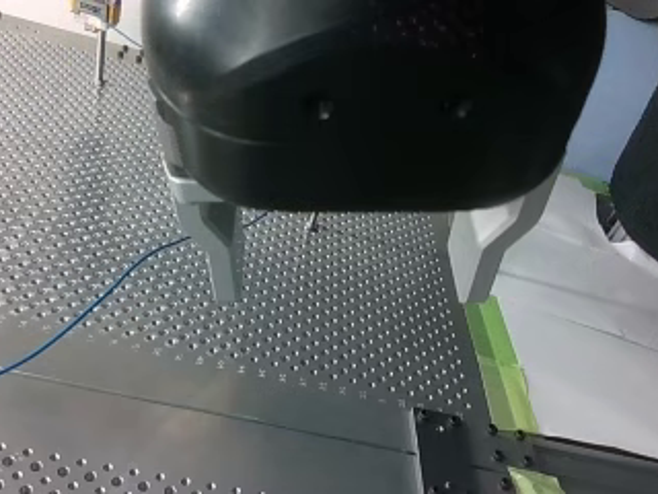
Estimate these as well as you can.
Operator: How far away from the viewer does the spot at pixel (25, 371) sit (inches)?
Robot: Around 20 inches
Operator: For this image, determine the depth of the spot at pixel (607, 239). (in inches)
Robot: Around 43 inches
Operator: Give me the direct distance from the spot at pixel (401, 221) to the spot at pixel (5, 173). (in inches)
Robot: Around 20 inches
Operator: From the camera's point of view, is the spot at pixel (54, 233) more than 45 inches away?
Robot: No
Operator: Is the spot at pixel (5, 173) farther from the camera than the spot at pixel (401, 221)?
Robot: No
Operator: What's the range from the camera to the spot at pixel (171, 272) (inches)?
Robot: Around 26 inches
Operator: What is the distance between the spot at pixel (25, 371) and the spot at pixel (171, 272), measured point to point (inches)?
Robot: Around 7 inches
